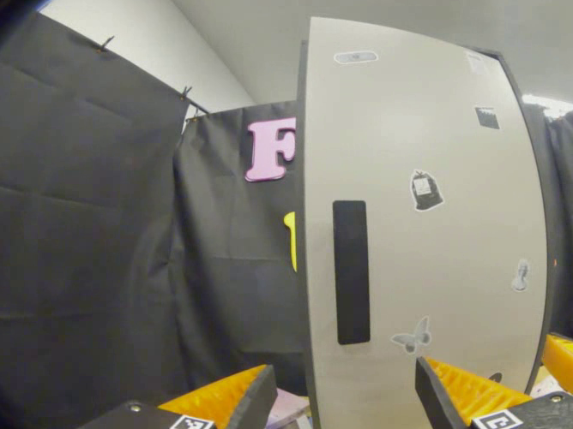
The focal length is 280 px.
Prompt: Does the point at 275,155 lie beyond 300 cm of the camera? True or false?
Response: False.

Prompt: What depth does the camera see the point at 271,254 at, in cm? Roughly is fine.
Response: It's 110 cm away.

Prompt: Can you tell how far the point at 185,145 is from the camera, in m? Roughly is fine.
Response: That's 1.34 m.

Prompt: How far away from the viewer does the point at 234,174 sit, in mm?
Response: Around 1251 mm.

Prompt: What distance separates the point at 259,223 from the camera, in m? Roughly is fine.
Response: The camera is 1.15 m from the point at 259,223.

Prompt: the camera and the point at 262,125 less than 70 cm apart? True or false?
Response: False.

